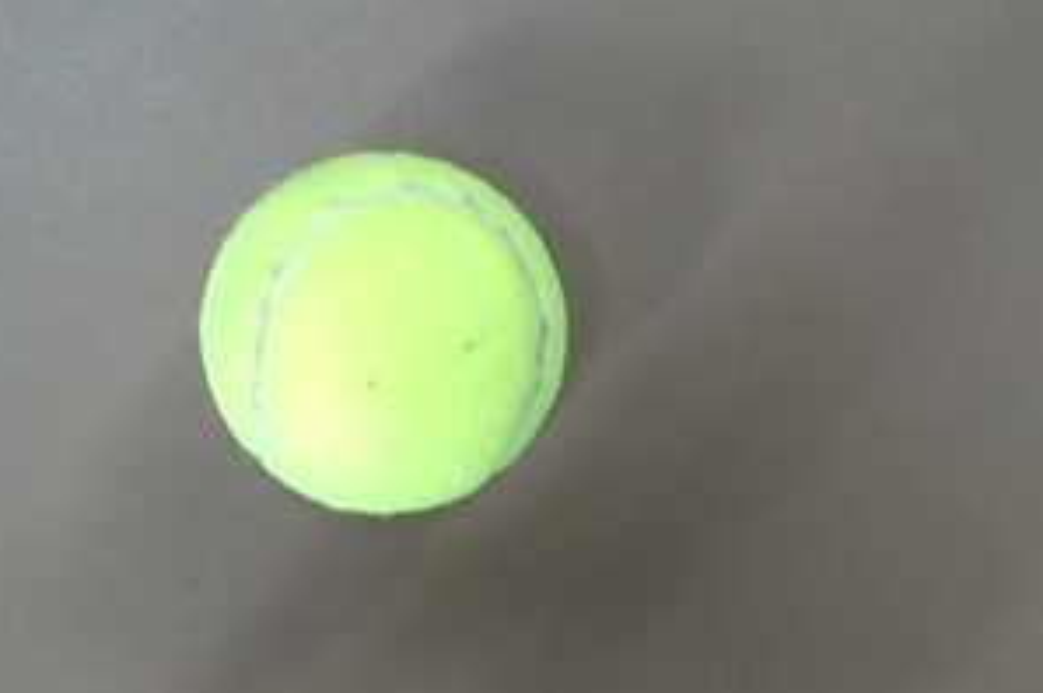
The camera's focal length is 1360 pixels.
How far off is the tennis ball from whoever took this picture?
It's 0.222 m away.
What's the grasp width for the tennis ball?
Roughly 0.064 m.
